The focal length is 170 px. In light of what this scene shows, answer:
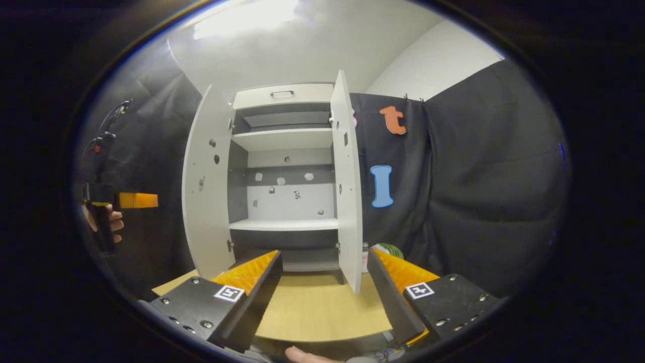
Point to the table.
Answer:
(312, 313)

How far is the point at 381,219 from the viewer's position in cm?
108.7

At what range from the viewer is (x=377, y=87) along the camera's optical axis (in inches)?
72.81

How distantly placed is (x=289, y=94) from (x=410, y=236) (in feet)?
4.54

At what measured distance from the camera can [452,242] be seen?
2.698 ft

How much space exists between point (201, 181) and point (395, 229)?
3.993 ft

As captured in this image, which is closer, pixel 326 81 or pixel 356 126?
pixel 326 81

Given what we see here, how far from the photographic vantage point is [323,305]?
1.519ft

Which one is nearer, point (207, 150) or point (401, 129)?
point (207, 150)

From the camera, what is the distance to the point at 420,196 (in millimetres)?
1075

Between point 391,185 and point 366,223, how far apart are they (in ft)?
1.17

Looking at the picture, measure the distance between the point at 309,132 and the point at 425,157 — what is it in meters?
0.91

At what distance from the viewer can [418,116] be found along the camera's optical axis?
41.71 inches

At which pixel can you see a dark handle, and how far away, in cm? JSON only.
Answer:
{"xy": [281, 94], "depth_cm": 68.9}

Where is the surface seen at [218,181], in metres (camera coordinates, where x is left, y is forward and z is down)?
(0.428, 0.560, -0.017)

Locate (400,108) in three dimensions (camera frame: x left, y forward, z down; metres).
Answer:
(-0.644, 1.099, -0.730)

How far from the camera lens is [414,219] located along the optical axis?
1.09 m

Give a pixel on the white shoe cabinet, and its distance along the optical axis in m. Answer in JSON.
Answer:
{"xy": [282, 225], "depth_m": 0.708}

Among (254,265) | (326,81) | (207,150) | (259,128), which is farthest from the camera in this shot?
(259,128)

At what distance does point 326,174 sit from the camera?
993 millimetres
